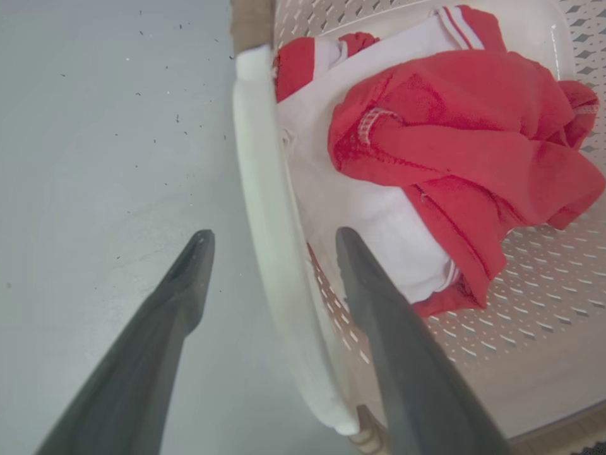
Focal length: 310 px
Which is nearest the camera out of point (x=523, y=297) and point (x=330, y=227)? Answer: Point (x=330, y=227).
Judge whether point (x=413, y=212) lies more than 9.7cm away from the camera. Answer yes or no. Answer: Yes.
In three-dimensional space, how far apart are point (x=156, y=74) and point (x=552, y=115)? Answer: ~26.1cm.
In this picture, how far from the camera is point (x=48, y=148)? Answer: ~20.7cm.
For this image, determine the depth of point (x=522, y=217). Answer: ~18.4cm.
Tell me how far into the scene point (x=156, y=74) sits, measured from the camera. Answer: ~20.7cm.
